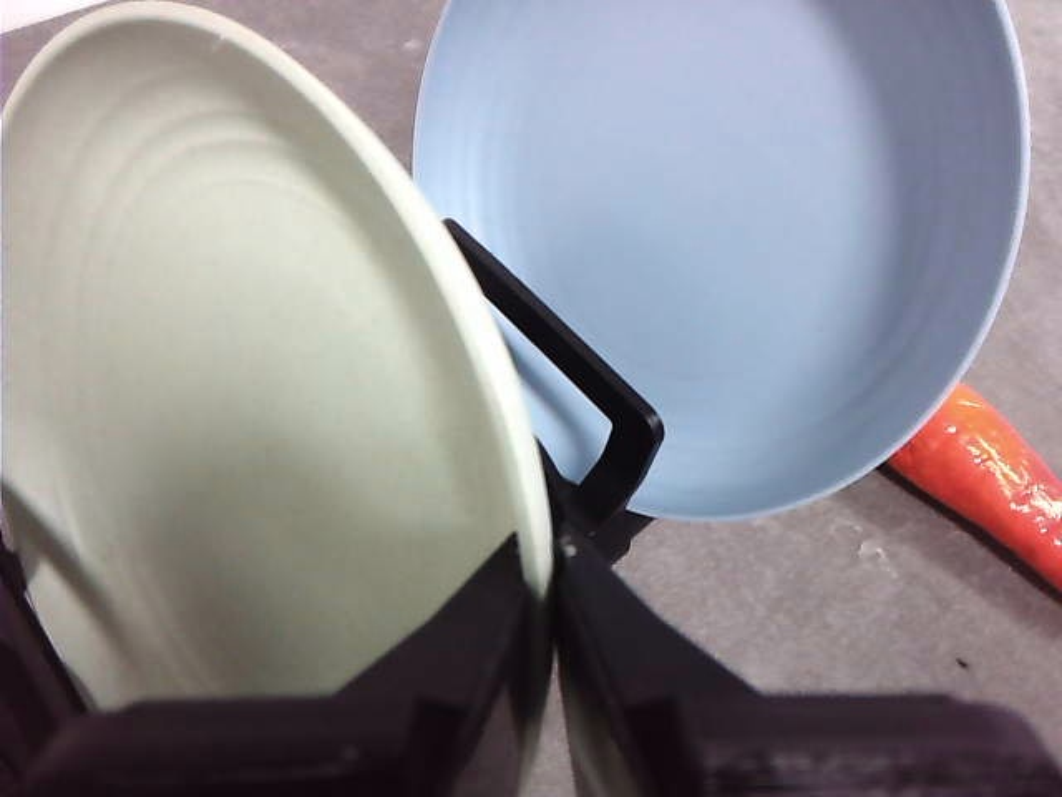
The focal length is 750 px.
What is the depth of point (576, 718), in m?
0.101
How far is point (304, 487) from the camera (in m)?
0.156
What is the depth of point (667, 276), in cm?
25.0
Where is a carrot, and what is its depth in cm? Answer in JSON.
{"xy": [968, 457], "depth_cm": 28.5}
